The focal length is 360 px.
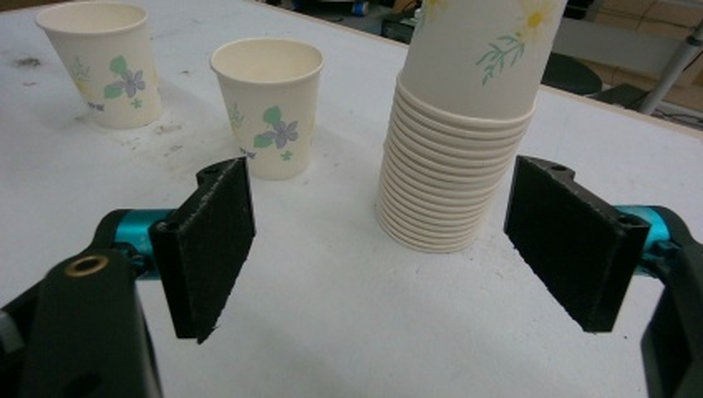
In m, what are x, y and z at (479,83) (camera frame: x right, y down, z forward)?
(0.055, -0.049, 0.153)

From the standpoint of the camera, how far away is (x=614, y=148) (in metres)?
0.336

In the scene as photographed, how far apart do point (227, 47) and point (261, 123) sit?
5.9 centimetres

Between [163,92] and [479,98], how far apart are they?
0.312 meters

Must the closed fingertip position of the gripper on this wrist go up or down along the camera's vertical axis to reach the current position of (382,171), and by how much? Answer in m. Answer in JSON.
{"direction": "up", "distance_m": 0.023}

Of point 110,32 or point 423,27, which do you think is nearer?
point 423,27

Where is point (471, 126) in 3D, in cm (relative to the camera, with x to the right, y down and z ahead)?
(5.5, -3.3, 16.4)

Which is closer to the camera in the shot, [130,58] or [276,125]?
[276,125]

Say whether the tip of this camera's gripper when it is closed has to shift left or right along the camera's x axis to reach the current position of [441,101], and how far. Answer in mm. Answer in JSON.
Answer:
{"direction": "right", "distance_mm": 32}

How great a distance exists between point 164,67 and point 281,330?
0.341 m

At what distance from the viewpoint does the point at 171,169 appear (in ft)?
0.860

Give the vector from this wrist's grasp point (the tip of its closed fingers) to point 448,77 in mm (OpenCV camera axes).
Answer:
(34, -60, 45)

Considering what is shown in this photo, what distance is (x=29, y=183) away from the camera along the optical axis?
0.241 m

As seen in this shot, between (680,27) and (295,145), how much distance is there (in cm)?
208.6

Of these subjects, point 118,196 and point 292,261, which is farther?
point 118,196

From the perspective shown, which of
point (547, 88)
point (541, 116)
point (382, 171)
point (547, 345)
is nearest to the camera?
point (547, 345)

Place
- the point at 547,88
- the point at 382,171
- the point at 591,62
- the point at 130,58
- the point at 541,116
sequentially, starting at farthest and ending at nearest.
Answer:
1. the point at 591,62
2. the point at 547,88
3. the point at 541,116
4. the point at 130,58
5. the point at 382,171

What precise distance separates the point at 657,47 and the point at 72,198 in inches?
79.84

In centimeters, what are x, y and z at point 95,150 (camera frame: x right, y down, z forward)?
(-19.5, -3.7, 27.3)

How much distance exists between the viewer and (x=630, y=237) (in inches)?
2.60

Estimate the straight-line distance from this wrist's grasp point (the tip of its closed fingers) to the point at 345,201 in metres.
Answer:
0.140

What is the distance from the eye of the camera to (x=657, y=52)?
1.504 meters

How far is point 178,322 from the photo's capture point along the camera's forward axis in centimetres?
6.8

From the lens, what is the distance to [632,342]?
18.9cm

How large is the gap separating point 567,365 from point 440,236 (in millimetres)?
89

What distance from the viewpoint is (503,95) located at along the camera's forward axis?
0.156 m

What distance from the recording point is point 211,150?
0.284 m
